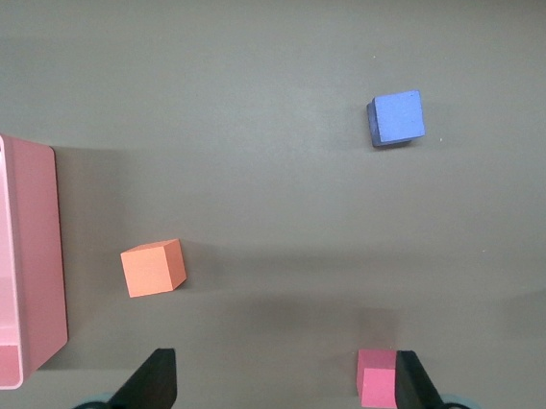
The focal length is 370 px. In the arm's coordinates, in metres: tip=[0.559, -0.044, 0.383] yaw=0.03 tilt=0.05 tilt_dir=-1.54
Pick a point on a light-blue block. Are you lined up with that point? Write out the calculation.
Light-blue block: at (394, 113)
Going straight down, the gripper lands at: (303, 225)
Offset right in the image ≈ 0.120 m
Offset up in the image ≈ 0.151 m
Image right, in the arm's axes = (cos(yaw), sin(yaw)) = (cos(0.03), sin(0.03)) = (1.000, 0.030)
Image up, in the arm's axes = (-sin(yaw), cos(yaw)) = (-0.030, 1.000)
Move = offset right * image right + offset up * image up = 0.120 * (1.000, 0.030) + 0.151 * (-0.030, 1.000) = (0.115, 0.155) m
New position = tip + move = (0.559, -0.044) + (0.115, 0.155) = (0.674, 0.111) m
Length of the move = sqrt(0.115^2 + 0.155^2) = 0.193 m
Lined up (within 0.02 m)? 0.193 >= 0.02, so no
